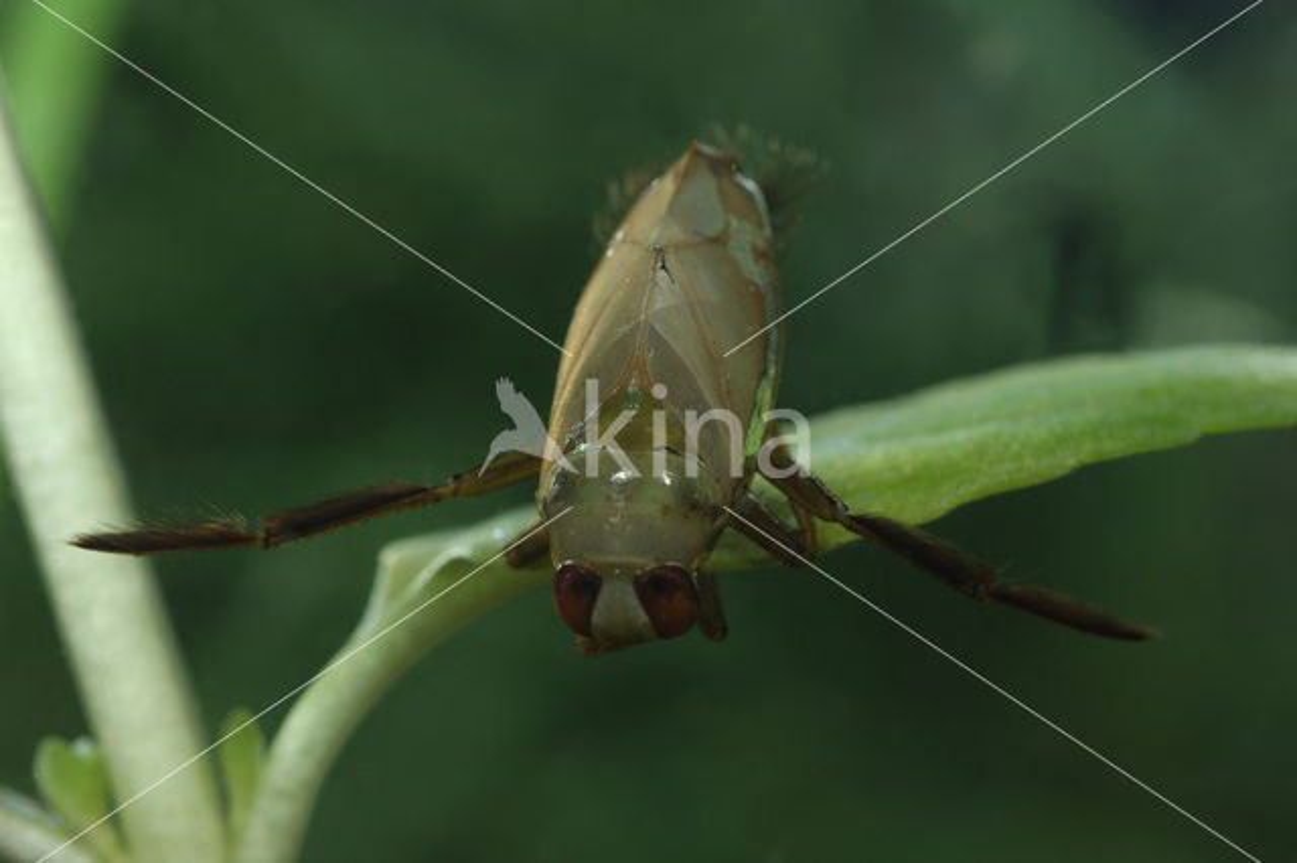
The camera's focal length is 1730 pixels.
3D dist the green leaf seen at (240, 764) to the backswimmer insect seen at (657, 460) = 1.1cm
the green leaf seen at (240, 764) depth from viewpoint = 3.6cm
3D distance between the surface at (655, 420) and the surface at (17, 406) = 1.4cm
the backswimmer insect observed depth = 3.6cm
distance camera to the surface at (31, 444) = 3.7cm
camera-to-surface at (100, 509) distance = 3.7cm
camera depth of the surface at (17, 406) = 3.7cm
